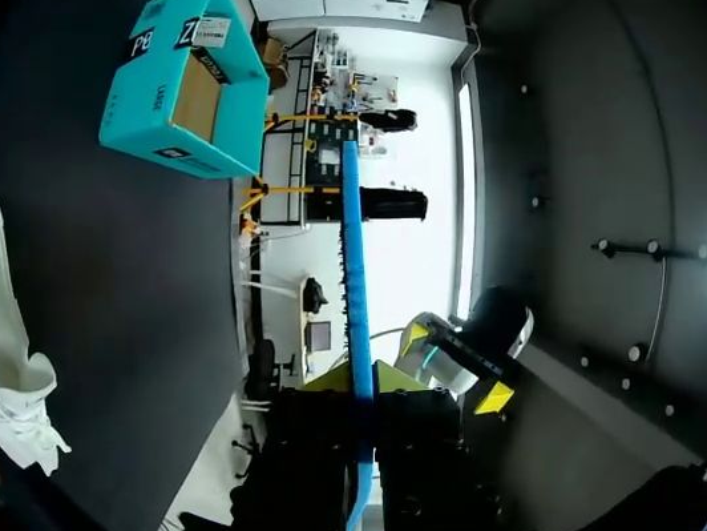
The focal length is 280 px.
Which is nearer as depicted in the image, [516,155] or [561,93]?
[561,93]

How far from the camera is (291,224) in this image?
3041 millimetres

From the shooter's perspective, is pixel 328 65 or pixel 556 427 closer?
pixel 556 427

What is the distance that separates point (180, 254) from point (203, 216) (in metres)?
0.152

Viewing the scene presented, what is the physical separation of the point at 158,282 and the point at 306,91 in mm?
3277

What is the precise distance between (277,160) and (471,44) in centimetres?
279.9

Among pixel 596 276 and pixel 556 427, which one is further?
pixel 556 427

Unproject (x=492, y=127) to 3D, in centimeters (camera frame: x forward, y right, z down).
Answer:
(273.4, 163.1, -162.9)

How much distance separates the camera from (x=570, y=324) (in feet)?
6.808

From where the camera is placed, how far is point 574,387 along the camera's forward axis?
1560 millimetres

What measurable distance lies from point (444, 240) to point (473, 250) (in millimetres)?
489

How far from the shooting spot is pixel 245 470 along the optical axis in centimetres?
241.7

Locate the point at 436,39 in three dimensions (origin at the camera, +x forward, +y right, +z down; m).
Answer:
(2.418, 0.953, -2.673)

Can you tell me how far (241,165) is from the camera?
0.533 metres

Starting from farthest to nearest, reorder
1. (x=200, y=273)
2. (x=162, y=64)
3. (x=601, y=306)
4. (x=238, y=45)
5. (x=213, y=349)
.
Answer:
(x=601, y=306)
(x=213, y=349)
(x=200, y=273)
(x=238, y=45)
(x=162, y=64)

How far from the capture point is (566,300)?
217.4 cm

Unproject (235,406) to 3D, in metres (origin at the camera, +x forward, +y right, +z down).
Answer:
(2.518, -1.252, 1.492)

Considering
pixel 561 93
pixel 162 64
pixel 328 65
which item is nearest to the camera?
pixel 162 64

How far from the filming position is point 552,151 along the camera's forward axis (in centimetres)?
227.2

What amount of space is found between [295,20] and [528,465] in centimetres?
587.6

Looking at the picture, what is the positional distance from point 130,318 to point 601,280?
9.234 feet

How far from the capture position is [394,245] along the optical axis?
10.605ft

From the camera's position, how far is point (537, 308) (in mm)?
2676
